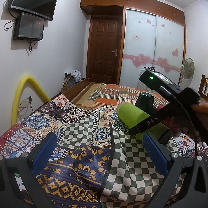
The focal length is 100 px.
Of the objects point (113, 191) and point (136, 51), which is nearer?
point (113, 191)

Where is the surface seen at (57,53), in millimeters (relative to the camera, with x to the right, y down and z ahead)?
(-746, -819, 1395)

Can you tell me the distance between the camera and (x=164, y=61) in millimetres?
1837

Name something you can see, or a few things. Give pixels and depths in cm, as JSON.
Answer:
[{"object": "green cup", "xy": [130, 114], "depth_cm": 26.1}, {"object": "yellow tube", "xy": [17, 95], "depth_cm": 74.7}]

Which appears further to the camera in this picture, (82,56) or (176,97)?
(82,56)

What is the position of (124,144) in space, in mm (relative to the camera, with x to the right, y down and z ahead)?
(49, 95, 226)

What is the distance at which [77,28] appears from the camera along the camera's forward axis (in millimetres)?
1788

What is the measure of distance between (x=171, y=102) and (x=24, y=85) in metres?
1.179

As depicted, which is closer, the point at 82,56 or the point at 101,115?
the point at 101,115

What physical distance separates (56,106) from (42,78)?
0.912m

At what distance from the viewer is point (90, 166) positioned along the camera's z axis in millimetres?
155

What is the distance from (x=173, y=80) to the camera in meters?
1.957

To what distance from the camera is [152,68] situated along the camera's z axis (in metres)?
1.759

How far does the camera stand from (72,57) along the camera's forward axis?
1.979 metres

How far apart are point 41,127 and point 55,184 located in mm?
295

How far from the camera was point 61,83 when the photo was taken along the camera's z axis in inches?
69.60

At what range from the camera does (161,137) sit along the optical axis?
0.172 meters

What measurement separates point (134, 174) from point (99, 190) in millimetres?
69
